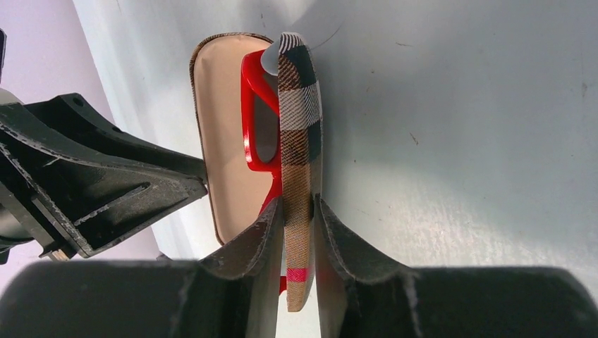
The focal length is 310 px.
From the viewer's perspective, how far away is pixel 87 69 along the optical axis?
0.694m

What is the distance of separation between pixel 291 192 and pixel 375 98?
0.061m

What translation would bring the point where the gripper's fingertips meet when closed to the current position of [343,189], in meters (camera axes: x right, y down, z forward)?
(0.027, -0.004, 0.035)

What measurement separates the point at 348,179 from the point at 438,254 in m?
0.062

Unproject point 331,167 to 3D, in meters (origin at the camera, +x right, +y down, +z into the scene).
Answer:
(0.018, -0.001, 0.186)

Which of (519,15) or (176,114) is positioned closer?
(519,15)

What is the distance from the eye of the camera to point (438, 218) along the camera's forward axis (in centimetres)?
14.1

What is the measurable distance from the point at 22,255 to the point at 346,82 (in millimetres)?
797

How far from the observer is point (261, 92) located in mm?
139

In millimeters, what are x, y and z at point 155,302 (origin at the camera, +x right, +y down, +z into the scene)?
(-15, 14, 31)

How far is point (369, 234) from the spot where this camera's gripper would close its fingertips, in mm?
55

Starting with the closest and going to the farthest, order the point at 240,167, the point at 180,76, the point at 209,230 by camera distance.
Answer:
the point at 240,167 < the point at 180,76 < the point at 209,230

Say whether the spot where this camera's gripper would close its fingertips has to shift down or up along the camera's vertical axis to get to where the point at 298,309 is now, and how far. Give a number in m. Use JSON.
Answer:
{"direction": "down", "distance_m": 0.064}

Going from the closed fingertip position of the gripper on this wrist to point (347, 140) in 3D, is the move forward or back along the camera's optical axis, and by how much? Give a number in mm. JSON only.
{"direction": "forward", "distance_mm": 21}

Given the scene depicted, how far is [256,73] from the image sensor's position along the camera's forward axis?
138mm

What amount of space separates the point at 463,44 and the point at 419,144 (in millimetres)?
44

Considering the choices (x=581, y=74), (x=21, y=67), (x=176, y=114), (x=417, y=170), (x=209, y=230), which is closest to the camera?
(x=581, y=74)

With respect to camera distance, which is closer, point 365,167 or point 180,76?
point 365,167

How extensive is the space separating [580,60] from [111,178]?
0.228 m

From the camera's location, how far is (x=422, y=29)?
4.78 inches

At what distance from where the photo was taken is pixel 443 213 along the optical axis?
138 mm

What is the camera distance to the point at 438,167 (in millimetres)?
134

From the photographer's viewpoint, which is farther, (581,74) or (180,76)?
(180,76)

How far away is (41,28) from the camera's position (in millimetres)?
645

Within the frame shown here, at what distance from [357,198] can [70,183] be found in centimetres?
17.6

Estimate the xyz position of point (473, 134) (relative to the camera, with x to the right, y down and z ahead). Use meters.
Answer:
(0.067, -0.013, 0.118)

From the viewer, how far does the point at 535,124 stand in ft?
0.336
